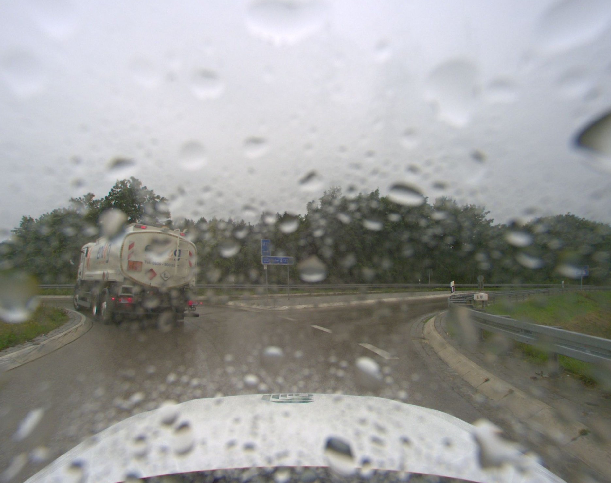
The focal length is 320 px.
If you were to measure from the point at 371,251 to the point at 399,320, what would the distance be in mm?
29188

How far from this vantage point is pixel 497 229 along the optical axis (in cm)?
4700

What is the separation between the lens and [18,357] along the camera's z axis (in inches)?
192

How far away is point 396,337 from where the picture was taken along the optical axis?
809 centimetres

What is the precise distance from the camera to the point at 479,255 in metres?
56.6

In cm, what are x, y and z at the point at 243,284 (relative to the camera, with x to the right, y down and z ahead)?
(-347, 239, 1730)

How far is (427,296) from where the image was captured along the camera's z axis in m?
24.3

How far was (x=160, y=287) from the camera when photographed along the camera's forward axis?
360 inches

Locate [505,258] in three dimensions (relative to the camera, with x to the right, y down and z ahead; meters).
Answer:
(31.51, 2.82, 52.69)

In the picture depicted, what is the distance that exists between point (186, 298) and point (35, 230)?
4865 centimetres

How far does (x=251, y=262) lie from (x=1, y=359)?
43.2 ft

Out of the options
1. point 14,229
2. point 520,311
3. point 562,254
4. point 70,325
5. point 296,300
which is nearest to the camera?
point 70,325

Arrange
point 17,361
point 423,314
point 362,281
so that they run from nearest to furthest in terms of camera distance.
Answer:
1. point 17,361
2. point 423,314
3. point 362,281

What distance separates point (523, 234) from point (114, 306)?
5839 cm

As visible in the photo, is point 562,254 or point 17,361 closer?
point 17,361

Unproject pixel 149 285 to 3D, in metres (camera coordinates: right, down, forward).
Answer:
(-4.58, 1.26, 8.90)

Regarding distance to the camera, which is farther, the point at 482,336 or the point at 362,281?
the point at 362,281

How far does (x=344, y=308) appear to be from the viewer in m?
16.3

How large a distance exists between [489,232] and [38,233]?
64114mm

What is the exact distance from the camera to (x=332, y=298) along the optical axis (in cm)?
1836

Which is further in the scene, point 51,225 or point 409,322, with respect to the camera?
point 51,225

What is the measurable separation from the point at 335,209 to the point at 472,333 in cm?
3228

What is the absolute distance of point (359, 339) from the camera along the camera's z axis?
776 centimetres
